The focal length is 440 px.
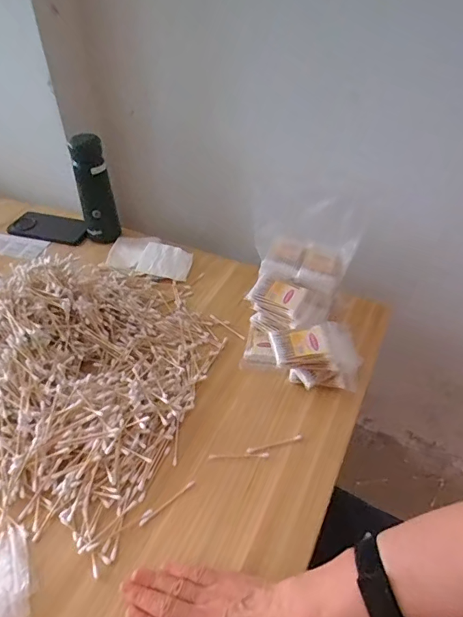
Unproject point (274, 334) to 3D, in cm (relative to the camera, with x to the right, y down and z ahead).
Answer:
(5.4, 3.3, 54.6)

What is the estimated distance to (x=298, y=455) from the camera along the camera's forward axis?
504 millimetres

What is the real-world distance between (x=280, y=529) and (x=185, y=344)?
0.265 m

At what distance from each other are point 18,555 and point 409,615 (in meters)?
0.349

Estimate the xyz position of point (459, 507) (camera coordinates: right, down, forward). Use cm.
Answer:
(17.5, 15.2, 33.3)

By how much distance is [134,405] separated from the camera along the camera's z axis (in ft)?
1.658

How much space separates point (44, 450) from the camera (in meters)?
0.473

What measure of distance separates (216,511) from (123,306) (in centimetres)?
30.5

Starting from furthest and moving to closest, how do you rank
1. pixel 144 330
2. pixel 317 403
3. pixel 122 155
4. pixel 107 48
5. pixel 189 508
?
pixel 122 155 > pixel 107 48 > pixel 144 330 > pixel 317 403 > pixel 189 508

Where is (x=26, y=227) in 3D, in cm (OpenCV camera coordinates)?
(-37.4, -14.7, 79.2)

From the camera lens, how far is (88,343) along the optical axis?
583 mm

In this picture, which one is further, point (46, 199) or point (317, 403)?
point (46, 199)

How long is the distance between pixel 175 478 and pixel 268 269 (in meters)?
0.293

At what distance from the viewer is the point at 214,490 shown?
0.468 m

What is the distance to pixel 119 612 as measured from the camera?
0.386 meters

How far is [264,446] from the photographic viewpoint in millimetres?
506

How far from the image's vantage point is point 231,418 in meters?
0.539

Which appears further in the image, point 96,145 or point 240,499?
point 96,145

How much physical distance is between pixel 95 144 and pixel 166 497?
1.751 feet

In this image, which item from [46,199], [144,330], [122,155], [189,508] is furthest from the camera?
[46,199]

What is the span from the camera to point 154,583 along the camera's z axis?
398 millimetres

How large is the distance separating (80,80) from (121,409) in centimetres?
57.6

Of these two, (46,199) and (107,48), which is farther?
(46,199)
